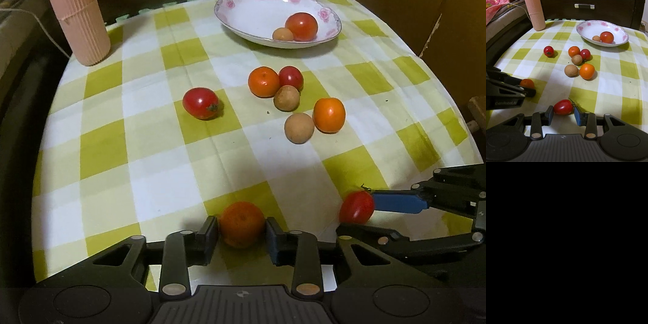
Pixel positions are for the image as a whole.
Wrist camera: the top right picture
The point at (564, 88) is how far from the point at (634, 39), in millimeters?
340mm.
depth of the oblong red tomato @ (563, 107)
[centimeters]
13.2cm.
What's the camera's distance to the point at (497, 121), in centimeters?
15.3cm.
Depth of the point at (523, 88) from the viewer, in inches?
5.4in.
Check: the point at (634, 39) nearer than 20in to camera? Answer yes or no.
Yes.
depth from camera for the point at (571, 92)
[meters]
0.185m.
